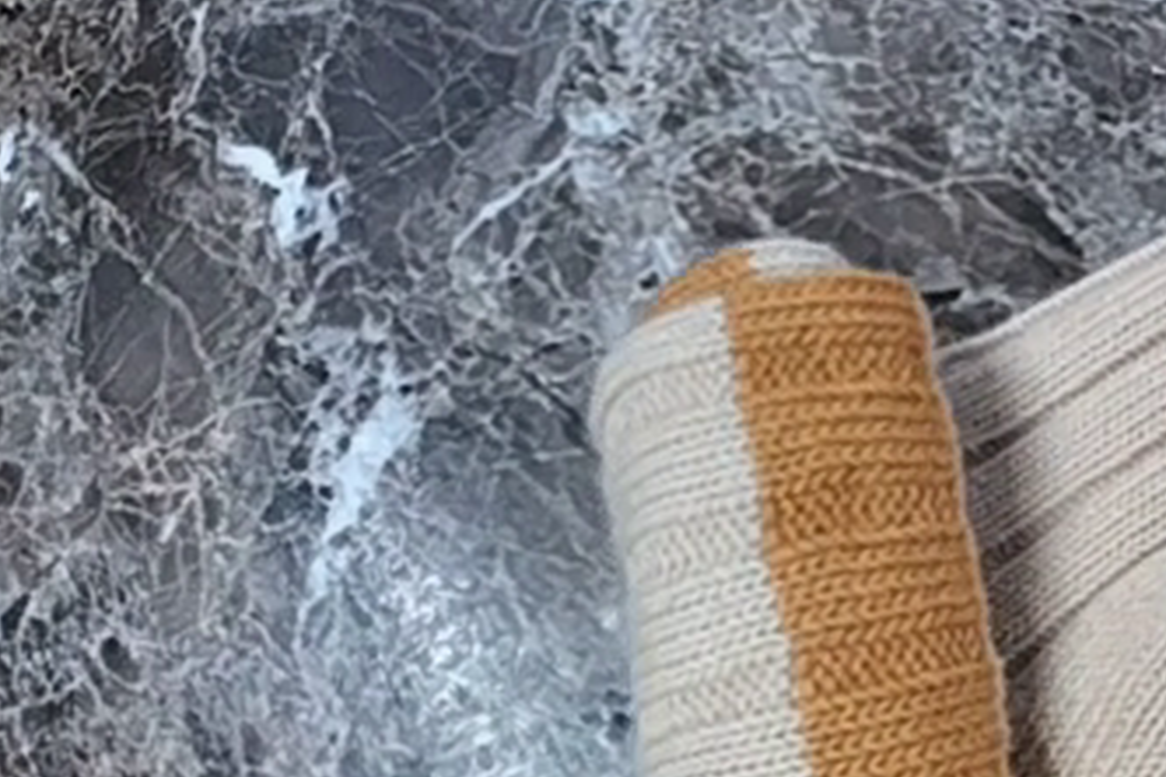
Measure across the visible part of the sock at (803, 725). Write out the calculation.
Real span: about 3.0 cm
Endpoints: (642, 767), (999, 676)
Span in pixels = sqrt((999 - 642)^2 + (767 - 676)^2) = 368 px
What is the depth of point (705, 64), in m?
0.154
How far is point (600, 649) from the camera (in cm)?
12.3
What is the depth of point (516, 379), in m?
0.140
